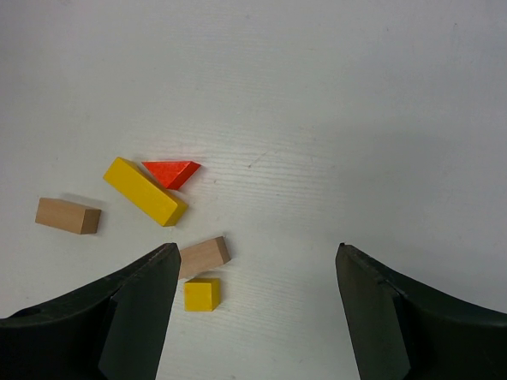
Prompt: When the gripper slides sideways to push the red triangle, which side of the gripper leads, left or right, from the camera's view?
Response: Left

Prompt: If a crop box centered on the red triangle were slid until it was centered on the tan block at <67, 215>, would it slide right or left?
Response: Left

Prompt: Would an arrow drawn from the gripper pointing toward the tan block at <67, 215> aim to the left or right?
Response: Left

